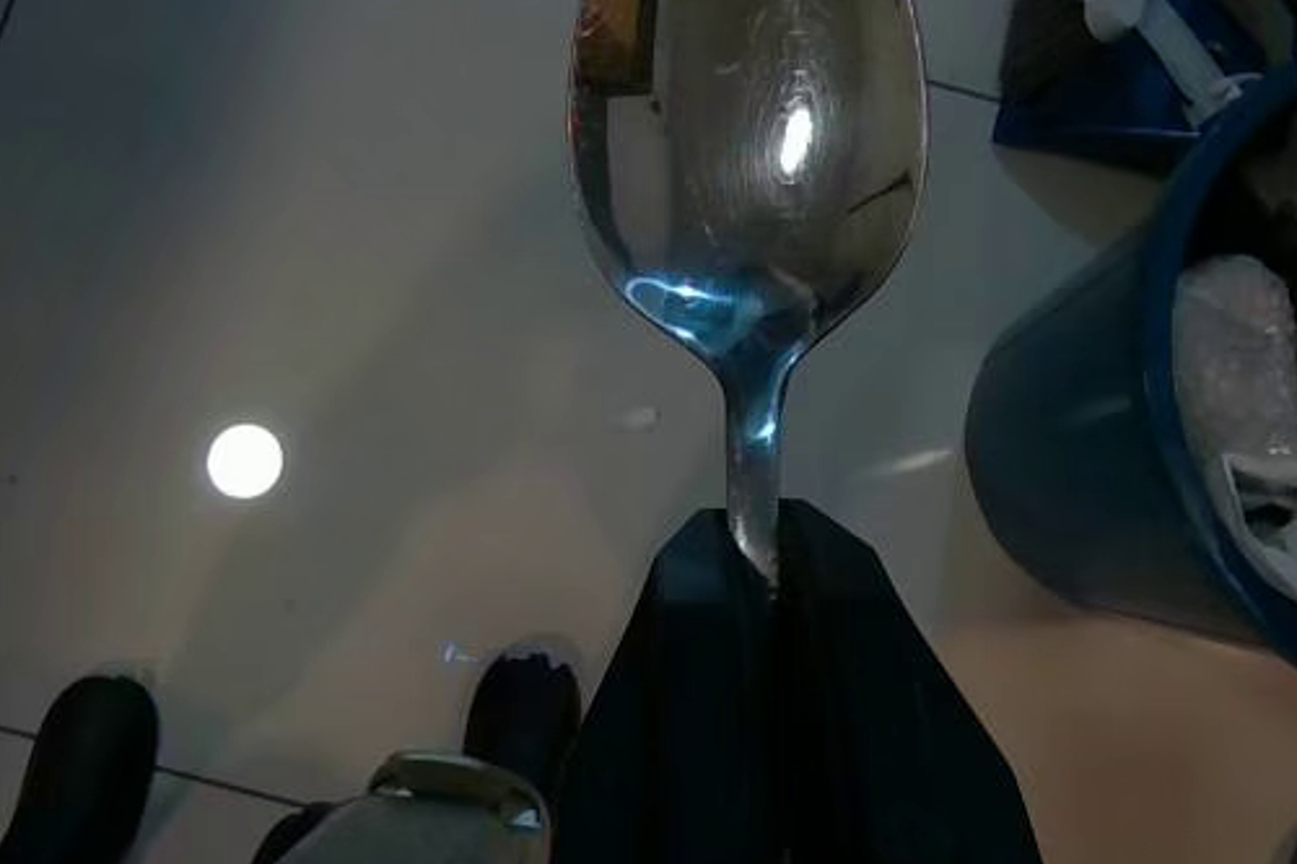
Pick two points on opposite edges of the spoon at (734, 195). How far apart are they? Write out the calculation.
Actual size: about 3.9 cm
Edges: (577, 195), (919, 195)
Size in the image = 919 - 577 = 342 px
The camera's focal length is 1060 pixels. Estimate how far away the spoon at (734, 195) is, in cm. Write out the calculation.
Depth = focal length * actual size / size in the image = 1060 * 3.9 / 342 = 12.1 cm
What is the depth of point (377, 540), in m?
0.67
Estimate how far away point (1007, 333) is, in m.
0.70
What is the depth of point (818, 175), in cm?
11.5
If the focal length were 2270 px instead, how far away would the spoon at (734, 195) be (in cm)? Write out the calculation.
Depth = focal length * actual size / size in the image = 2270 * 3.9 / 342 = 25.9 cm
